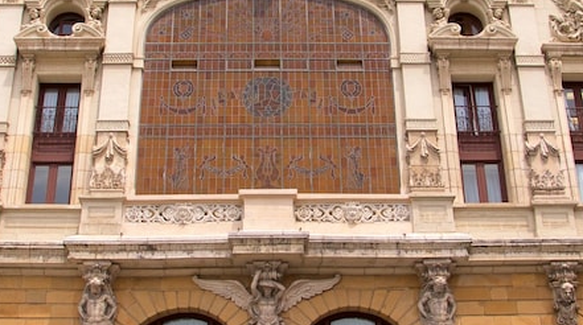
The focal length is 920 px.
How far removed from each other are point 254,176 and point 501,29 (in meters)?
8.67

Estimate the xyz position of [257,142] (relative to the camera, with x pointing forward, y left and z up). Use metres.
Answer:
(25.83, 0.96, 0.58)

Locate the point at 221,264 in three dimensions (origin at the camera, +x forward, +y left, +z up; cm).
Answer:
(2366, 179, -259)

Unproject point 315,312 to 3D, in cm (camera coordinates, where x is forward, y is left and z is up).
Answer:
(2368, -60, -379)

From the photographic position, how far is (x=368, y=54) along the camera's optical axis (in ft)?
89.5

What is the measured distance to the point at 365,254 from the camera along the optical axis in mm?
23391

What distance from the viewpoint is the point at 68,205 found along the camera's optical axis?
24843 mm

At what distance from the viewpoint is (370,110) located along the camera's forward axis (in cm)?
2644

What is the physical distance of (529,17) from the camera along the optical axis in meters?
27.8

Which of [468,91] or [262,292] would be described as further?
[468,91]

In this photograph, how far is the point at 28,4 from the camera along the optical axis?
90.2 feet

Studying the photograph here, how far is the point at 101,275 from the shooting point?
23.0 m

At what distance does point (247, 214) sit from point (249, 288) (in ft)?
6.29

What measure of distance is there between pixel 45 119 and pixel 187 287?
6.97 meters

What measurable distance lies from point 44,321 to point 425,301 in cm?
953

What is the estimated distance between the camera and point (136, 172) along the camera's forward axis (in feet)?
83.3

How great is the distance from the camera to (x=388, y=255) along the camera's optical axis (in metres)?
23.4

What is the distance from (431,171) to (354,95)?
131 inches

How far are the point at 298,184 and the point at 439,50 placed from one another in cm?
585
